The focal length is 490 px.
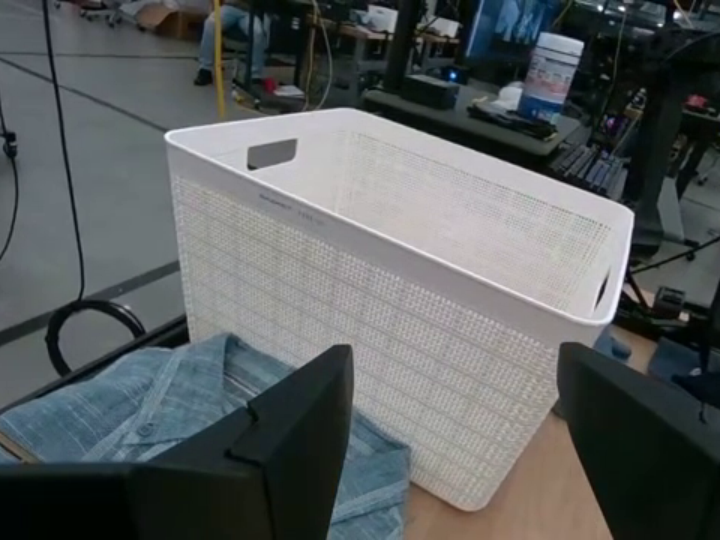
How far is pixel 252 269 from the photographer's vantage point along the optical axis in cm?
40.4

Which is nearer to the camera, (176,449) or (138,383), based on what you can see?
(176,449)

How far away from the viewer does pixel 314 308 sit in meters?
0.385

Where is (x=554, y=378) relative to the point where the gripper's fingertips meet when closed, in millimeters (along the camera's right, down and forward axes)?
(102, 48, 187)

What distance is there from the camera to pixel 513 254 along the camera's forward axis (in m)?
0.572

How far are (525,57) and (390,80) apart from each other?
39.6 cm

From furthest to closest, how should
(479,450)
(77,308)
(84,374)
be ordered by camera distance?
1. (77,308)
2. (84,374)
3. (479,450)

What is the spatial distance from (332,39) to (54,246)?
12.455 ft

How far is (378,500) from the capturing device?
34.7 centimetres

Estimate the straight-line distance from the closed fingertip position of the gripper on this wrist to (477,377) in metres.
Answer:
0.232

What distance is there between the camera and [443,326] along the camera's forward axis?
1.062ft

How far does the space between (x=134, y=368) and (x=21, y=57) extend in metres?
5.036

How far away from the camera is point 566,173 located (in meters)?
1.061

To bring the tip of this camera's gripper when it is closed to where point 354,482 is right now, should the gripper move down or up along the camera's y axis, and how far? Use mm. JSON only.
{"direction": "down", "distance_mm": 135}

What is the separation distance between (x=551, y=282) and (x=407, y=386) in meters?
0.278

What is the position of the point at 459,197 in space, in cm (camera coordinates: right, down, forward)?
(12.3, -8.9, 58.9)

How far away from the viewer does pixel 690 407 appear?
6.9 centimetres

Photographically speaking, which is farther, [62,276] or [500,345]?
[62,276]

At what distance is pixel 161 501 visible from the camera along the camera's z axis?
0.041 m

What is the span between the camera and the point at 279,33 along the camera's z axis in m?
5.056

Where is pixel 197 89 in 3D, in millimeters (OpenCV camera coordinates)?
(-1566, -1757, 4897)

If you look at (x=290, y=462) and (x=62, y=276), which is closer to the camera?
(x=290, y=462)

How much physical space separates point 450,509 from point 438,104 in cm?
98.9

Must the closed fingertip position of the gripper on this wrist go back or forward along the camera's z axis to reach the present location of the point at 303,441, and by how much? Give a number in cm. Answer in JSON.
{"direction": "back", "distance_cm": 3.4}

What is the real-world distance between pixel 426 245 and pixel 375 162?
0.126 meters

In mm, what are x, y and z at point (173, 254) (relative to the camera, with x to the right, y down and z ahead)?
(-852, -72, 2329)

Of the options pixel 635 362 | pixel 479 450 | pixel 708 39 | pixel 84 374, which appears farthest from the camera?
pixel 635 362
